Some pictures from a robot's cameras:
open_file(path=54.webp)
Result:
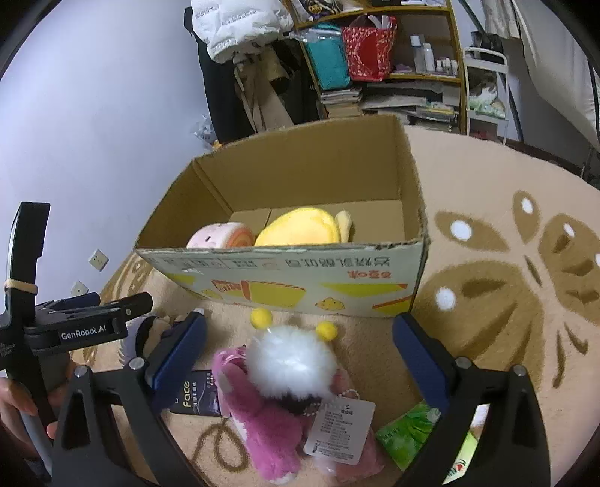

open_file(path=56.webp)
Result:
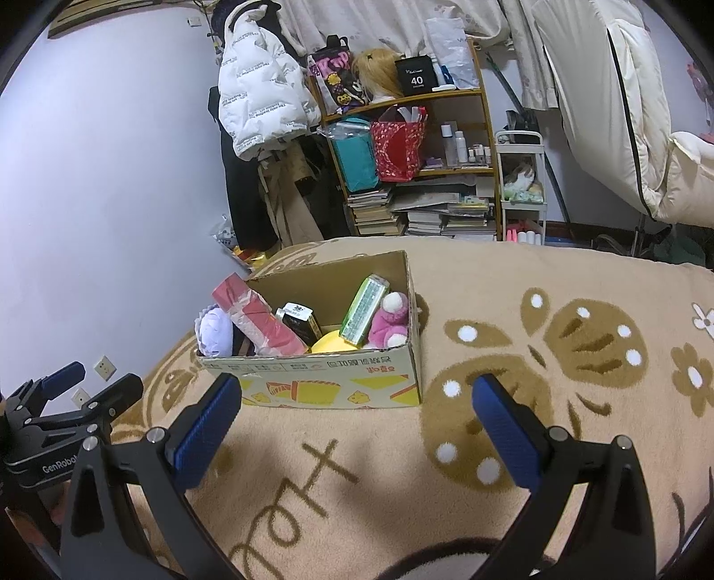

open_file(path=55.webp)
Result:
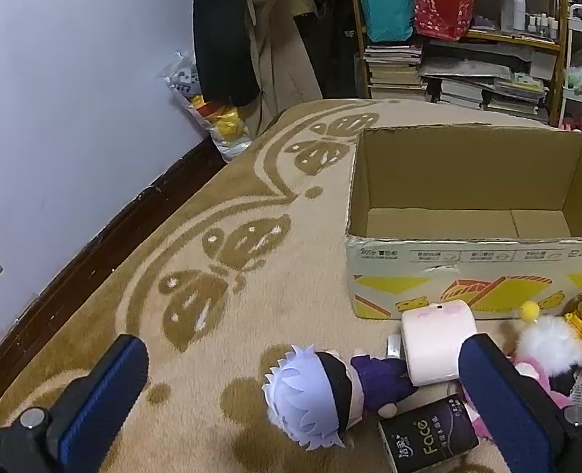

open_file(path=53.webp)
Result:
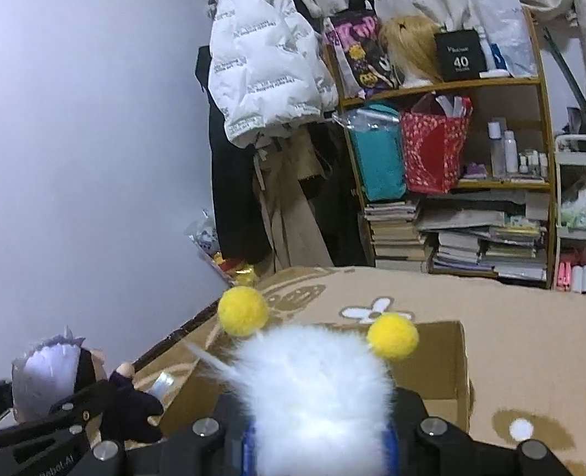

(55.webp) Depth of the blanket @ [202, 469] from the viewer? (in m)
0.246
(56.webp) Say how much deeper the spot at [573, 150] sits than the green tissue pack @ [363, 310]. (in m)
0.407
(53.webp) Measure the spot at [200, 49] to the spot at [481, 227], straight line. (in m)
1.189
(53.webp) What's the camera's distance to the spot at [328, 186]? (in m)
1.326
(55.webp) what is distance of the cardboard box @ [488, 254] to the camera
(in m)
0.225
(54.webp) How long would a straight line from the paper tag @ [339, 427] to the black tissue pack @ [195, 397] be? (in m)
0.130
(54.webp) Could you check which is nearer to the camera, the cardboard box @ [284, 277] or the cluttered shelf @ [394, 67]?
cardboard box
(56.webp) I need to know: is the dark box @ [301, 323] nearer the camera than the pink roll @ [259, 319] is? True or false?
False
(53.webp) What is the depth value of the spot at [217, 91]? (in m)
0.930
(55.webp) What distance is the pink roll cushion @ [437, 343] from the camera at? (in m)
0.223
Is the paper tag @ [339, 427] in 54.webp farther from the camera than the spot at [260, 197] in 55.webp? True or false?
False
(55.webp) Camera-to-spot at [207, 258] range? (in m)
0.431
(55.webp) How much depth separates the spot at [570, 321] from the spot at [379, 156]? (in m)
0.131
